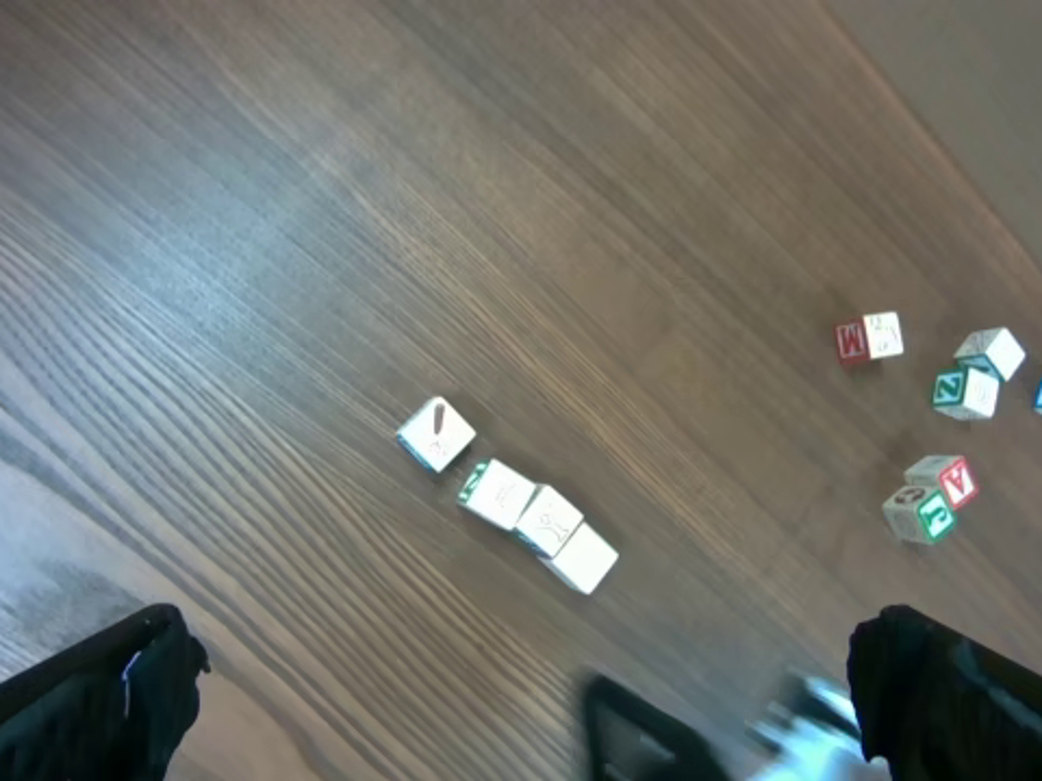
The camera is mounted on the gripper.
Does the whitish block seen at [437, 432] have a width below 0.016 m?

No.

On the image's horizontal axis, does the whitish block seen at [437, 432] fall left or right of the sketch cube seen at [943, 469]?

Left.

